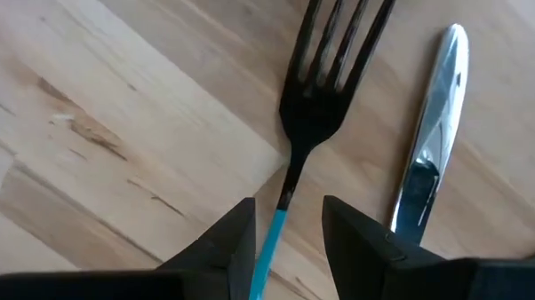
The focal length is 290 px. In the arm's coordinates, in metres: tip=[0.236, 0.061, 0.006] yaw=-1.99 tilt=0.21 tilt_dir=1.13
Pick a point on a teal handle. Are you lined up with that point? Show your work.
Teal handle: pixel (279, 218)
Going straight down, the gripper lands at: (290, 188)
Gap right in the image ~ -0.004 m
Gap up in the image ~ -0.015 m
Image right, in the arm's axes = (cos(yaw), sin(yaw)) = (cos(-1.99), sin(-1.99)) = (-0.407, -0.913)
Image up, in the arm's axes = (-sin(yaw), cos(yaw)) = (0.913, -0.407)
Move = gap right * image right + gap up * image up = -0.004 * (-0.407, -0.913) + (-0.015) * (0.913, -0.407) = (-0.012, 0.010) m
Target = tip + move = (0.236, 0.061) + (-0.012, 0.010) = (0.224, 0.071) m
Length of the move = sqrt((-0.012)**2 + 0.010**2) = 0.016 m
Lined up (within 0.02 m)? 0.016 < 0.02, so yes
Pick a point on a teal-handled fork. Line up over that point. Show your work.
Teal-handled fork: pixel (315, 100)
Going straight down, the gripper lands at: (290, 188)
Gap right in the image ~ 0.008 m
Gap up in the image ~ 0.039 m
Image right, in the arm's axes = (cos(yaw), sin(yaw)) = (cos(-1.99), sin(-1.99)) = (-0.407, -0.913)
Image up, in the arm's axes = (-sin(yaw), cos(yaw)) = (0.913, -0.407)
Move = gap right * image right + gap up * image up = 0.008 * (-0.407, -0.913) + 0.039 * (0.913, -0.407) = (0.032, -0.023) m
Target = tip + move = (0.236, 0.061) + (0.032, -0.023) = (0.268, 0.038) m
Length of the move = sqrt(0.032**2 + (-0.023)**2) = 0.039 m
Lined up before the move (within 0.02 m)? 0.039 >= 0.02, so no
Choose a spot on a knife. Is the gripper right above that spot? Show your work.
Knife: pixel (439, 117)
Going straight down, the gripper lands at: (290, 188)
Gap right in the image ~ 0.054 m
Gap up in the image ~ 0.034 m
Image right, in the arm's axes = (cos(yaw), sin(yaw)) = (cos(-1.99), sin(-1.99)) = (-0.407, -0.913)
Image up, in the arm's axes = (-sin(yaw), cos(yaw)) = (0.913, -0.407)
Move = gap right * image right + gap up * image up = 0.054 * (-0.407, -0.913) + 0.034 * (0.913, -0.407) = (0.009, -0.063) m
Target = tip + move = (0.236, 0.061) + (0.009, -0.063) = (0.245, -0.002) m
Length of the move = sqrt(0.009**2 + (-0.063)**2) = 0.064 m
Lined up (within 0.02 m)? 0.064 >= 0.02, so no
